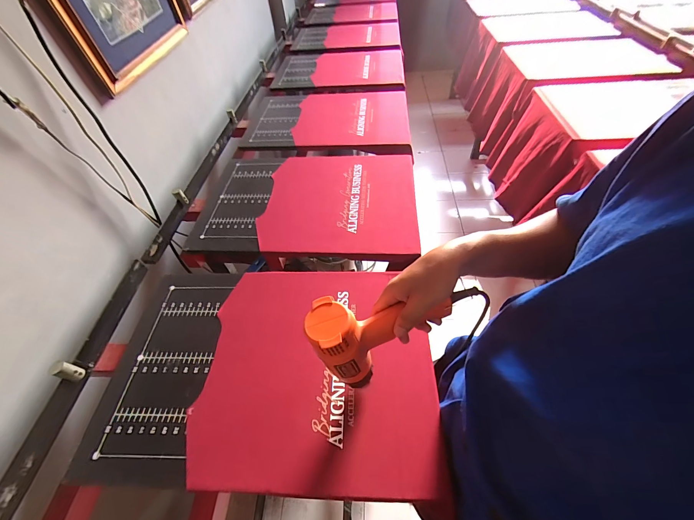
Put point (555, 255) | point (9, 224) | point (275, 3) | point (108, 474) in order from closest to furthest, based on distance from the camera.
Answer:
point (555, 255) → point (108, 474) → point (9, 224) → point (275, 3)

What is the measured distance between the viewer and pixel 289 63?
1632 millimetres

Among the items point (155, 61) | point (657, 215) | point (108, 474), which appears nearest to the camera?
point (657, 215)

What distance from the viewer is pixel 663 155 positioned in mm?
228

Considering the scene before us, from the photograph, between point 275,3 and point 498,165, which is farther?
point 275,3

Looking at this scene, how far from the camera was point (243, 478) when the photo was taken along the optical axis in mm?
443

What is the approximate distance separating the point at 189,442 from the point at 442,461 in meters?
0.407

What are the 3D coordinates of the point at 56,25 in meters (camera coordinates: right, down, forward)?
(-0.583, -0.471, 0.589)

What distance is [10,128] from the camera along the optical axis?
522mm

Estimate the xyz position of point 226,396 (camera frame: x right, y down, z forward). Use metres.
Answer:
(-0.215, 0.243, 0.524)

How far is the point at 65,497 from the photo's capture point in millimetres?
474

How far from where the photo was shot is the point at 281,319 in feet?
2.018

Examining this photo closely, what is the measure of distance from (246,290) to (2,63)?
1.899 ft

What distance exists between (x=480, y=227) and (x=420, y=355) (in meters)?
1.923

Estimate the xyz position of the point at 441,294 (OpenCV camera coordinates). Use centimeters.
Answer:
(11.3, 4.2, 35.2)

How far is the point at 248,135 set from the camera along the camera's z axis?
4.049 ft

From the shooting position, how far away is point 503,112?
1.531 m

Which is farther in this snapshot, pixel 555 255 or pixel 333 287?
pixel 333 287

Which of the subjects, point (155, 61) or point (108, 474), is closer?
point (108, 474)

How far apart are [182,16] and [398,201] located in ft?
3.272

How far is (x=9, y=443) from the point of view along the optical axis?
1.678 ft

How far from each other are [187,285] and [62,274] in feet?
0.775

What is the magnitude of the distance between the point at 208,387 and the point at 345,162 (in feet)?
2.412
